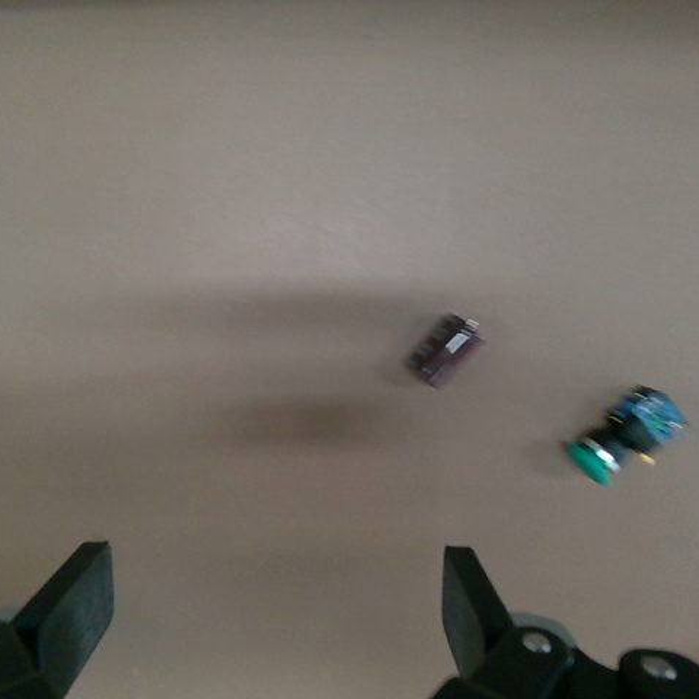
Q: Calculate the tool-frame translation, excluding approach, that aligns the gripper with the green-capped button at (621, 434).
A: Right by 24.1 centimeters, down by 3.3 centimeters.
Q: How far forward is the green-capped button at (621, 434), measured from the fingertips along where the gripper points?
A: Roughly 25.5 centimeters.
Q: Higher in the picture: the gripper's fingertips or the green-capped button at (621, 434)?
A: The green-capped button at (621, 434).
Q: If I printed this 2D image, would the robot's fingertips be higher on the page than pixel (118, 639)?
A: Yes.
